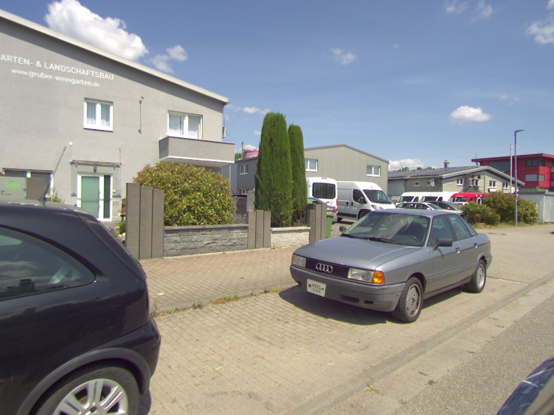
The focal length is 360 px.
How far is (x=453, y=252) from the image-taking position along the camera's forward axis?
5.44 m

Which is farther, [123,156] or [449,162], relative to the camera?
[449,162]

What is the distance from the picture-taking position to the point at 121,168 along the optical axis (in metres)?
15.6

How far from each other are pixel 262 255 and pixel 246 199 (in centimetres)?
788

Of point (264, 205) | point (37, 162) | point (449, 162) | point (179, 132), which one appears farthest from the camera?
point (449, 162)

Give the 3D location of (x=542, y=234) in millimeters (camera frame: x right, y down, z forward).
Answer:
(13280, 1290, 19033)

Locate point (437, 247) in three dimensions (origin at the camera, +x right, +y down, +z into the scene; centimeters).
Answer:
(223, 54, 518)

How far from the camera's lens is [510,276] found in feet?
25.9

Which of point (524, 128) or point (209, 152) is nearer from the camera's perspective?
point (209, 152)

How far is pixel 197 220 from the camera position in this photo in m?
8.56

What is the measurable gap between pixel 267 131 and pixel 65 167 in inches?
368

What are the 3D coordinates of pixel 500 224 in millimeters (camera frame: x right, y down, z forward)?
(14221, 1027, 24052)

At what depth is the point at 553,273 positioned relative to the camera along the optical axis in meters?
8.40

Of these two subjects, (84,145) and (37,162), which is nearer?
(37,162)

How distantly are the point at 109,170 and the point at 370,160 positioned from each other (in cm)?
3362

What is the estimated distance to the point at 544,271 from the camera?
847 cm

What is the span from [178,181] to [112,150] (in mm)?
8734

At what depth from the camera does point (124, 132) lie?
614 inches

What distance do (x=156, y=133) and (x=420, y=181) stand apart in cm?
4049

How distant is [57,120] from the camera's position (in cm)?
1408

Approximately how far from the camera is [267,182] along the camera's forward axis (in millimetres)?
10616

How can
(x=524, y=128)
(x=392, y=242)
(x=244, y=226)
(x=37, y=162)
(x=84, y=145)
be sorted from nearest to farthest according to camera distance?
(x=392, y=242)
(x=244, y=226)
(x=37, y=162)
(x=84, y=145)
(x=524, y=128)

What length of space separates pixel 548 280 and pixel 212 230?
23.5 ft
